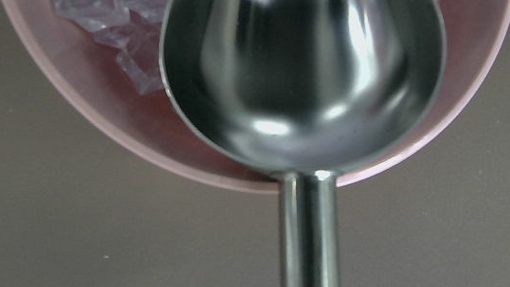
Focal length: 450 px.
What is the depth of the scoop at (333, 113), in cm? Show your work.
Actual size ≈ 8.0 cm
Edge pixels: (203, 139), (435, 94)
Size in the image = √((435 - 203)² + (139 - 94)²) = 236 px
Depth = focal length × actual size / size in the image = 450 × 8.0 / 236 = 15.3 cm
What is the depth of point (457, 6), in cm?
20.3
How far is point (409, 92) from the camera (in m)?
0.16
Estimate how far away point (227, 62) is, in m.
0.16
